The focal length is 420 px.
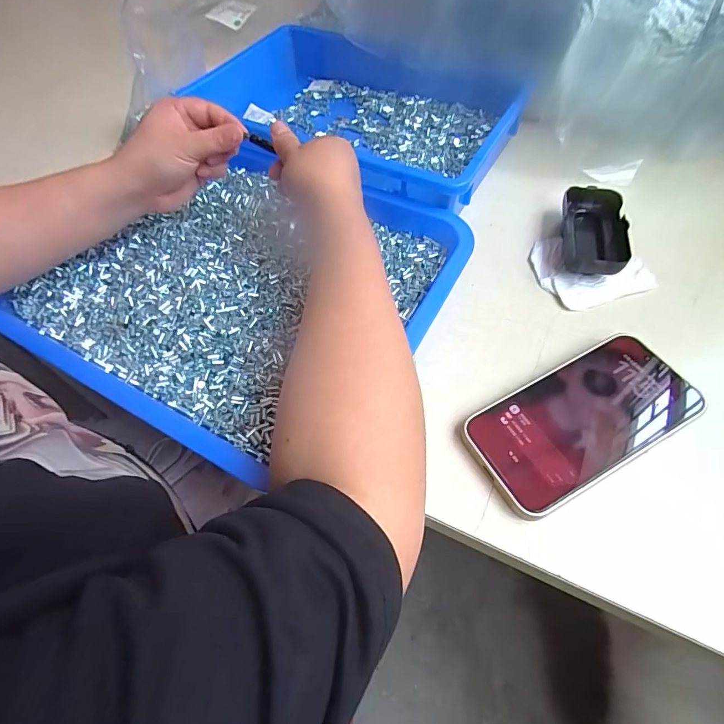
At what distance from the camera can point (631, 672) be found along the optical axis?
2.051 ft

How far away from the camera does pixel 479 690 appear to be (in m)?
0.830

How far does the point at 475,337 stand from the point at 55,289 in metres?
0.389

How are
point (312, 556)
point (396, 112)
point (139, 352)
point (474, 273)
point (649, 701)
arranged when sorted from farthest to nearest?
1. point (649, 701)
2. point (396, 112)
3. point (474, 273)
4. point (139, 352)
5. point (312, 556)

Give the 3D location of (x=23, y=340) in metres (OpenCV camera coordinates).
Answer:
(-0.267, -0.017, 0.334)

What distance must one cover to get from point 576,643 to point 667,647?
24.0cm

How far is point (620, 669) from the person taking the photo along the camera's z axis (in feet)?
2.083

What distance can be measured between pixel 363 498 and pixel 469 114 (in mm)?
519

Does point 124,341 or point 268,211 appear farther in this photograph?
point 268,211

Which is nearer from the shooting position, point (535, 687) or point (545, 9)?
point (545, 9)

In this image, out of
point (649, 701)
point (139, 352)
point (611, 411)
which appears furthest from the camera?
point (649, 701)

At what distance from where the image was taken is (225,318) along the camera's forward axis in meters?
0.351

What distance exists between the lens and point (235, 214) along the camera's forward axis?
17.08 inches

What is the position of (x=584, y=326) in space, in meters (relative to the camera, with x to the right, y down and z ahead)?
(0.187, -0.030, 0.359)

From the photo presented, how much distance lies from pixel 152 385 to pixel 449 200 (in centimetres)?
30.5

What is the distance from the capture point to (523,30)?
1.572 feet

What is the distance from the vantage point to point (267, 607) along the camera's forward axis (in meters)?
0.138

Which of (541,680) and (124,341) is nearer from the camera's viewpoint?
(124,341)

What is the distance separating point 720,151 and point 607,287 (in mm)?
258

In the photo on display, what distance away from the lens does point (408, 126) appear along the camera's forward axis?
0.538 meters

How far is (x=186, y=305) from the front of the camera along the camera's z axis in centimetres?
35.2

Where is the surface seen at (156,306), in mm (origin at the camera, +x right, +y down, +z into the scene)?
(-175, -48, 360)

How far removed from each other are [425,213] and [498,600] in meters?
0.819
